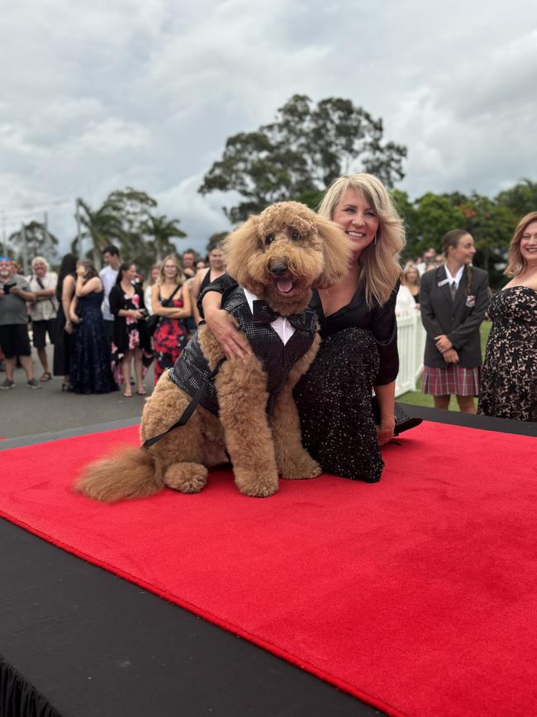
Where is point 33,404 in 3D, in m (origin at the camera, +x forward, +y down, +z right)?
(6.73, 0.56, -2.83)

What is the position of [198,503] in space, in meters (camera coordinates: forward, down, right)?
(2.28, 0.59, -0.28)

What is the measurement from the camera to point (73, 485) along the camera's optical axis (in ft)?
8.09

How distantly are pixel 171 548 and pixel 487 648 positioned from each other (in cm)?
100

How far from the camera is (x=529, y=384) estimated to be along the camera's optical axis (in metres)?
3.60

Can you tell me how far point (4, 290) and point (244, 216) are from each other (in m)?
24.5

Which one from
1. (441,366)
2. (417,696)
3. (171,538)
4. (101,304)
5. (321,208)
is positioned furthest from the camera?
(101,304)

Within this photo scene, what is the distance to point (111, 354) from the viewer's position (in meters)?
7.33

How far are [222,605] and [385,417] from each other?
1668 millimetres

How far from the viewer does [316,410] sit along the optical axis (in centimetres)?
265

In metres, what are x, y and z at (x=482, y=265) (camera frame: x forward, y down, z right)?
(38.62, -6.45, 14.75)

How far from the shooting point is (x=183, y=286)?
20.8ft

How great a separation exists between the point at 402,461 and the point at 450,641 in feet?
5.01

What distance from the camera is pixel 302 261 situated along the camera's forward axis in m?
2.04

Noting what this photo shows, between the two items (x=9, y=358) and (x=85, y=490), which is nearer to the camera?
(x=85, y=490)

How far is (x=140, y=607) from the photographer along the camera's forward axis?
1.53 meters

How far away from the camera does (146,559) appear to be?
1790 millimetres

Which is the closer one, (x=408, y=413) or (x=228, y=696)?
(x=228, y=696)

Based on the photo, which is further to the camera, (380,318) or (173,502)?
(380,318)

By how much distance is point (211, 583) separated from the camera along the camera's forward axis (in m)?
1.63

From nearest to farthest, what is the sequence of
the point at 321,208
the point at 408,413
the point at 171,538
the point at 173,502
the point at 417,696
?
1. the point at 417,696
2. the point at 171,538
3. the point at 173,502
4. the point at 321,208
5. the point at 408,413

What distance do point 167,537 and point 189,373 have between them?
0.72 metres

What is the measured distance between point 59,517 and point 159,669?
1042mm
